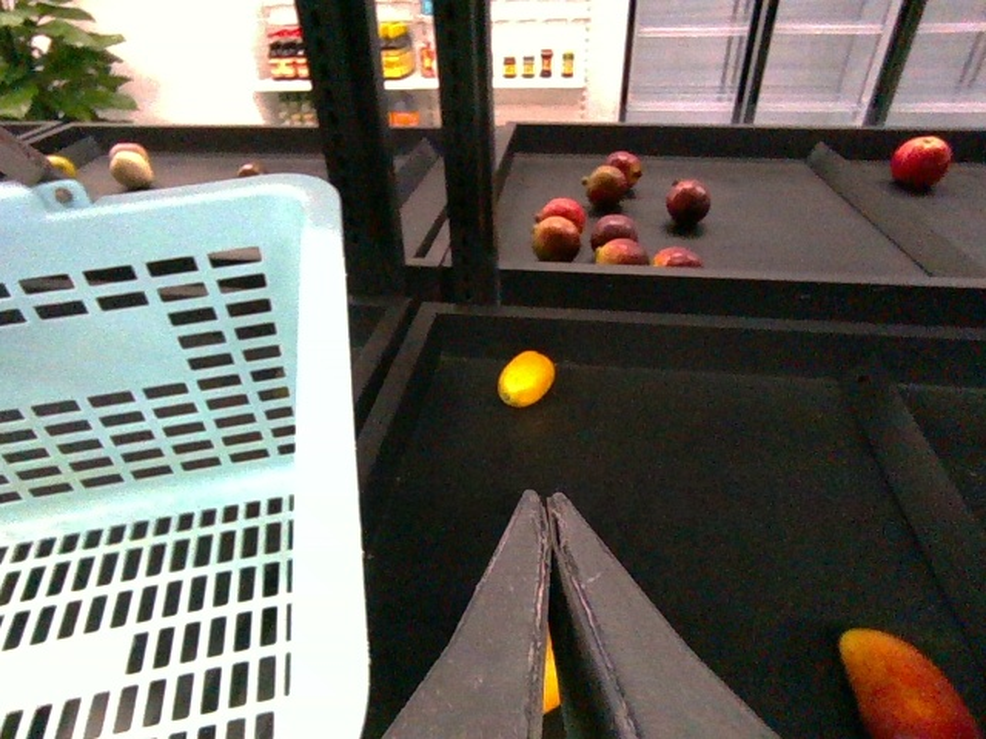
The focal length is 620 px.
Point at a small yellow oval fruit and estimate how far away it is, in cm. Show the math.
Position in the image: (524, 377)
Endpoints: (508, 362), (542, 397)
Size in pixels = sqrt((542 - 508)^2 + (397 - 362)^2) = 49 px
Physical size ≈ 6.3 cm
Distance from the camera = focal length * physical size / size in pixels = 620 * 6.3 / 49 = 79.7 cm
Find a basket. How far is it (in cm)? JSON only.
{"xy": [187, 401], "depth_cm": 35.9}
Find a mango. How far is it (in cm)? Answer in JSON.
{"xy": [902, 684], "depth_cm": 43.2}
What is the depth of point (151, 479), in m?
0.39
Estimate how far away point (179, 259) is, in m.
0.32
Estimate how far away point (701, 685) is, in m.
0.06
